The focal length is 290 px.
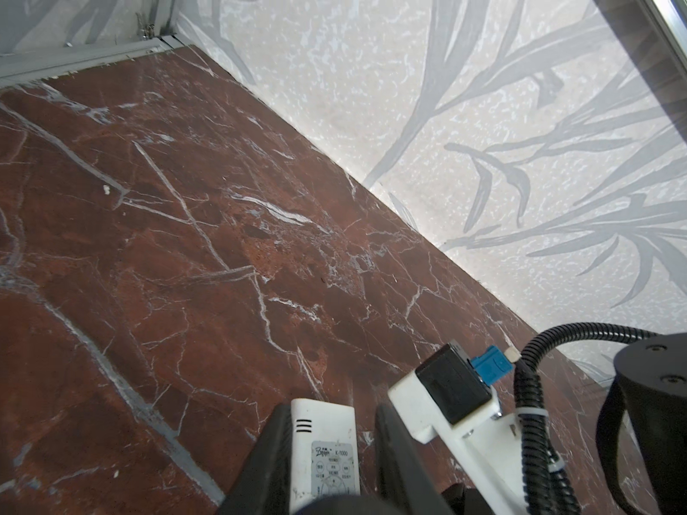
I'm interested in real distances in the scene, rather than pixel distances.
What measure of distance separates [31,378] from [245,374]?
113 millimetres

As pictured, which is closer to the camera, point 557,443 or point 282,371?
point 282,371

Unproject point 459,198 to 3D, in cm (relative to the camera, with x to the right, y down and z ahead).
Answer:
(21.4, -10.1, 53.9)

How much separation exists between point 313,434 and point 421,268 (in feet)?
1.07

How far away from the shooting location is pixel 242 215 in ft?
0.96

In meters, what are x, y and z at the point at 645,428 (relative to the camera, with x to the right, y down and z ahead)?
(0.114, 0.061, 0.113)

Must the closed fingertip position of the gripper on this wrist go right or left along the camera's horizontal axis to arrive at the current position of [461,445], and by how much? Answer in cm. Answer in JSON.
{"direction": "right", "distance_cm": 6.2}

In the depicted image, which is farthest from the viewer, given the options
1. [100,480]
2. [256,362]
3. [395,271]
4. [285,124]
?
[285,124]

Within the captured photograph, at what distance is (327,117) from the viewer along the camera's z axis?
48.6 cm

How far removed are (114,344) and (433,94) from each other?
48.2cm

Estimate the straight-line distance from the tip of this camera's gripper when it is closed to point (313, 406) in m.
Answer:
0.12

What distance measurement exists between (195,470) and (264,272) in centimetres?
14.8

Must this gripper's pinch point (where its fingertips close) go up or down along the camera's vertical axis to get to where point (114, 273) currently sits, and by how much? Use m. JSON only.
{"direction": "up", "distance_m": 0.040}

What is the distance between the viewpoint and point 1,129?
0.20 m

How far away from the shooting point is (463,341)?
42.9cm

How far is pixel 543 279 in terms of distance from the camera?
0.62m

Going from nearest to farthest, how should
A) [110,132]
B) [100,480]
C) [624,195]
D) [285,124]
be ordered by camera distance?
1. [100,480]
2. [110,132]
3. [285,124]
4. [624,195]

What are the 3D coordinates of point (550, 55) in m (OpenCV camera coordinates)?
(0.283, -0.258, 0.401)

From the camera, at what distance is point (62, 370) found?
0.15 meters

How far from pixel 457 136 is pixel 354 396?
0.41 meters

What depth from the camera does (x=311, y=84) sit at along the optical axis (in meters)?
0.46

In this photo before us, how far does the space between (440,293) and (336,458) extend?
0.42 m

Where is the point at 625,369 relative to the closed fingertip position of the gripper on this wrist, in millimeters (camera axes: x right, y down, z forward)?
(117, -8, 26)

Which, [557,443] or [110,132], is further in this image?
[557,443]

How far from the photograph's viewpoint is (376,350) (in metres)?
0.31

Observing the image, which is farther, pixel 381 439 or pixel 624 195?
pixel 624 195

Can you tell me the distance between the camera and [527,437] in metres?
0.13
